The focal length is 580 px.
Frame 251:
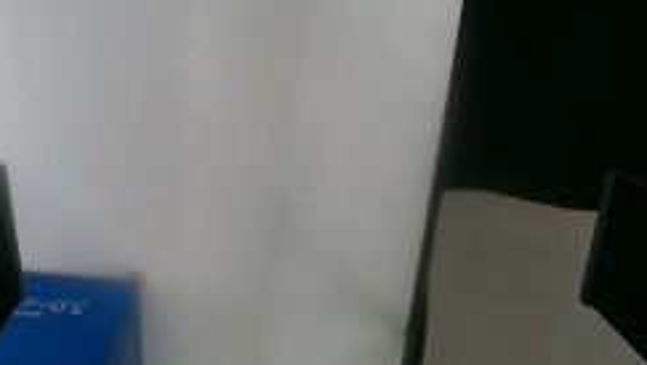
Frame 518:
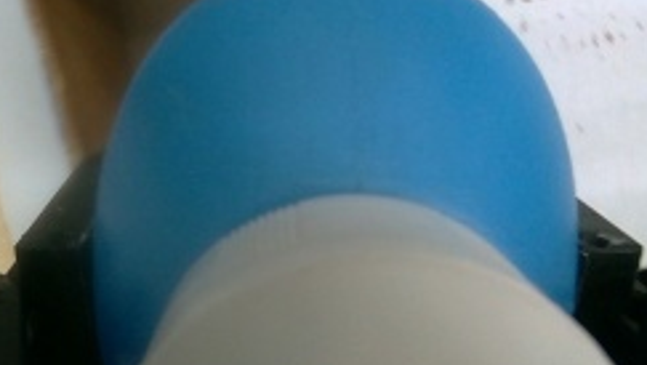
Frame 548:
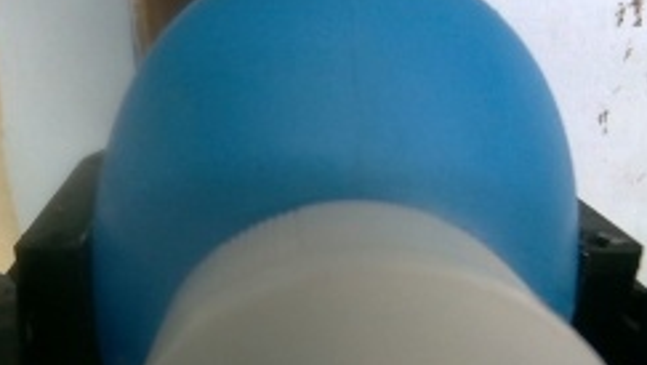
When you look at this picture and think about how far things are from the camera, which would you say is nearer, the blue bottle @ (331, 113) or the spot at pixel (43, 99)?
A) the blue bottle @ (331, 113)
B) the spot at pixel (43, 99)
A)

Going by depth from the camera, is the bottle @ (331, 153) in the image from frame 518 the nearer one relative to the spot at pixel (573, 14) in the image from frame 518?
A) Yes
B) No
A)

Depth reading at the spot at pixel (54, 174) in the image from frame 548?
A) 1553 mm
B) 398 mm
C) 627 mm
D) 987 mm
B)

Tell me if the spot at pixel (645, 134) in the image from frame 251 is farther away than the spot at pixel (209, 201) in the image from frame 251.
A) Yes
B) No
A)

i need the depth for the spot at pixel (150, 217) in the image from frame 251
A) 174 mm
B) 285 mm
B)

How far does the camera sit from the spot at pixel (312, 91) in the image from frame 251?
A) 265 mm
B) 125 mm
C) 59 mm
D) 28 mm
A)

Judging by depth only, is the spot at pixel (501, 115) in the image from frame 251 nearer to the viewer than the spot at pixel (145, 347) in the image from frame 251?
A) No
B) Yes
A)

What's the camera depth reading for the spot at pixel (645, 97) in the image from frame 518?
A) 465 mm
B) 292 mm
A)

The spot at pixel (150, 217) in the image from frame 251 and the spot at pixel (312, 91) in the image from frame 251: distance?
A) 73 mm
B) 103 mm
B)

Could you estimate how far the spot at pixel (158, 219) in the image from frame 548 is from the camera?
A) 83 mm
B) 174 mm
A)

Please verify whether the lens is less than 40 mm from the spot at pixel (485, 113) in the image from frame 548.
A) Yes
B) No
B)

